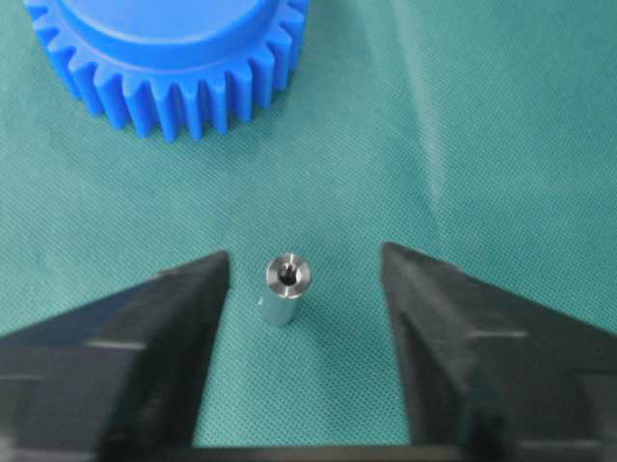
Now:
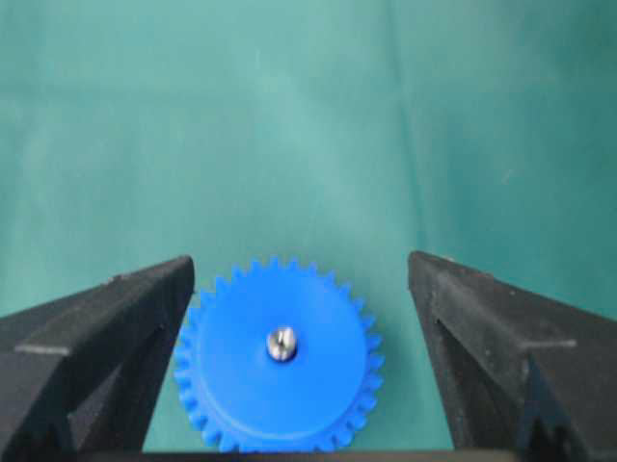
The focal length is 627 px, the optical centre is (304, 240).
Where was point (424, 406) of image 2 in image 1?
[372, 61]
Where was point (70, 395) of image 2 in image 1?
on the gripper
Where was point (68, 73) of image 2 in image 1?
out of view
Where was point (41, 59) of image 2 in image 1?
out of view
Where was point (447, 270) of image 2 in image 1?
on the gripper
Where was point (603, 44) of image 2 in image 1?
out of view
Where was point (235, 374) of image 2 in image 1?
out of view
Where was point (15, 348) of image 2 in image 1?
on the gripper
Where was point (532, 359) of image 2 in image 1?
on the gripper
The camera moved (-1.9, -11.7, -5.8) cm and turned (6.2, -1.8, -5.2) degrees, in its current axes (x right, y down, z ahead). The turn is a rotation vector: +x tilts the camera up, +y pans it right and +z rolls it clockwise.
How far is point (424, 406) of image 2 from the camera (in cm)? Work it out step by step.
In image 1: (372, 61)
Lens distortion: small
Without the rotation = (372, 61) rotated by (-6.2, 1.8, 5.2) degrees = (403, 139)
Disparity in y = 139 - 406 = -267 px
Pixels from centre = 139 - 240 = -101 px
Depth = (focal length * move down - pixels from centre * move ahead) / disparity = (627 * (-11.7) - (-101) * (-5.8)) / (-267) = (-7335.9 - 585.8) / (-267) = -7921.7 / (-267) = 29.7 cm
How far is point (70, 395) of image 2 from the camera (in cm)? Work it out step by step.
In image 1: it moves with the camera, so can't triangulate
Depth by eye ~ 8.6 cm
